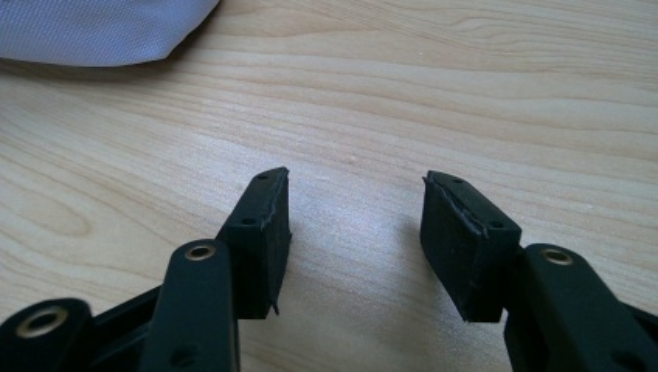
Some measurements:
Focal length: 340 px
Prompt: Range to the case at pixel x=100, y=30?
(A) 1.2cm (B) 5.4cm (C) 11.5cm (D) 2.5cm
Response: (C) 11.5cm

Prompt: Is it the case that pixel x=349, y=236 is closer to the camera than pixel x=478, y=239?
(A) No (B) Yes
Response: (A) No

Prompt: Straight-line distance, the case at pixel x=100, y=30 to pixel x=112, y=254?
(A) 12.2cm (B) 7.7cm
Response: (B) 7.7cm

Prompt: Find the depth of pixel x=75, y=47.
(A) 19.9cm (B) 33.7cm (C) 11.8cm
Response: (C) 11.8cm

